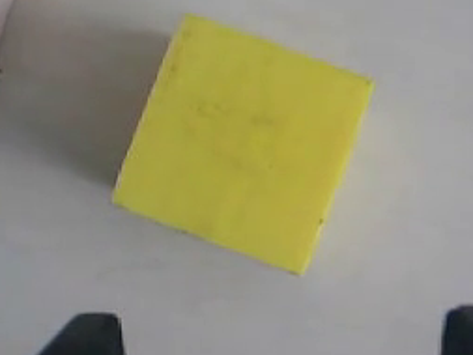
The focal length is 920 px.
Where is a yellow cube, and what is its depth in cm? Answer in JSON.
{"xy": [247, 129], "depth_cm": 26.4}
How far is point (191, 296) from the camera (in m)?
0.320
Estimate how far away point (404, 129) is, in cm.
32.1
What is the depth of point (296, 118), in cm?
26.3
